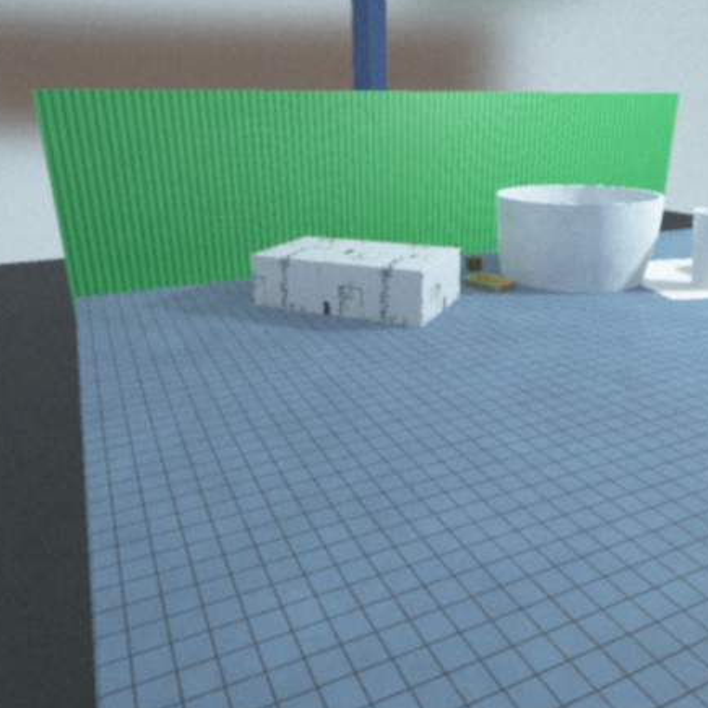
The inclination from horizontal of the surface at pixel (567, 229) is 87 degrees.
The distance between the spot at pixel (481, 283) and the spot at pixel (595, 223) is 16.3 centimetres.
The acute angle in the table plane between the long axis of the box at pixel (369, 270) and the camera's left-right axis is 27 degrees.
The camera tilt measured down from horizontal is 21 degrees.
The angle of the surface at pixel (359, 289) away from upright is 0 degrees.
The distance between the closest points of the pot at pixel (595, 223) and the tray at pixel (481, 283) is 1.7 centimetres.
